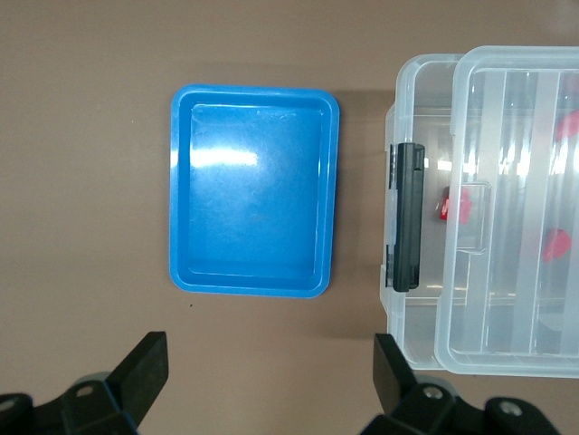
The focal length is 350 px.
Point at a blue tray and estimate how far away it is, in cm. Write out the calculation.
Pixel: (254, 149)
Edge pixels: (247, 294), (256, 88)
Apparent size = √((256 − 247)² + (294 − 88)²) = 206 px
Physical size ≈ 33.0 cm
Depth = focal length × physical size / apparent size = 350 × 33.0 / 206 = 56.1 cm
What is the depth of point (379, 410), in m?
0.632
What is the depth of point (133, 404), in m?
0.120
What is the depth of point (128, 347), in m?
0.621
